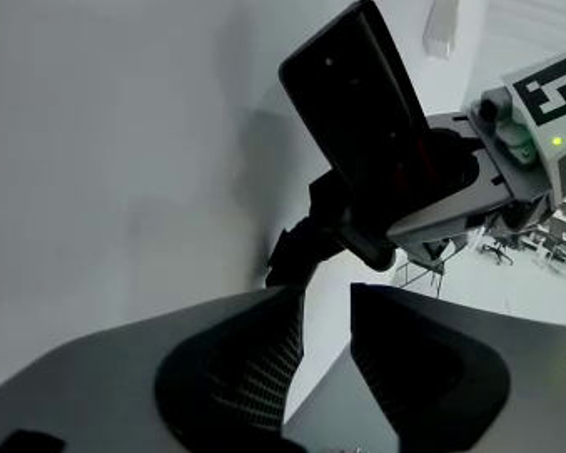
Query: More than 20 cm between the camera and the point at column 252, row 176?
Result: Nope.
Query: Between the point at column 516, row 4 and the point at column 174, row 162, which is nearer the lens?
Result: point at column 174, row 162
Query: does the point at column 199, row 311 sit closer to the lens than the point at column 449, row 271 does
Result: Yep.
